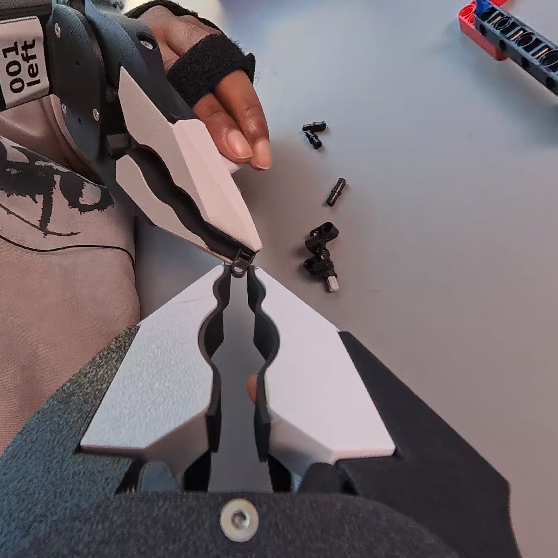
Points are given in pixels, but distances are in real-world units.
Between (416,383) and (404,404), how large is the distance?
75mm

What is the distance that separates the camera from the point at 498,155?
0.158m

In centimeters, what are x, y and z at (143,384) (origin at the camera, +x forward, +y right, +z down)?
(7.2, -3.3, 2.6)

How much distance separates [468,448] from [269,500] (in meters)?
0.043

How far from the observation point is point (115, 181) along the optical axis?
18.6cm

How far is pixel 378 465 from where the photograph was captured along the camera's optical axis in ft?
0.202

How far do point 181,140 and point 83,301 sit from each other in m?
0.167

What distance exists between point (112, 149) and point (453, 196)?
0.585 feet

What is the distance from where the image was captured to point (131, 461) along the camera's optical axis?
0.184ft

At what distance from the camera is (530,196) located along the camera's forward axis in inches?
5.71

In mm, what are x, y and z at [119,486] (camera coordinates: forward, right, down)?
(52, -29, 37)

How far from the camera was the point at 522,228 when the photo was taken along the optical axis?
0.467ft

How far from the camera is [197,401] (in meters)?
0.069

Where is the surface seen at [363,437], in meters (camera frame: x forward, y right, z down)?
(0.066, 0.017, 0.033)

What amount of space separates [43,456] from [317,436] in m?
0.054

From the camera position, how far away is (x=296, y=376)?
79mm

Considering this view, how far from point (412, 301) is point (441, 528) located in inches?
4.38

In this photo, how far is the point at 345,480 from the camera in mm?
60
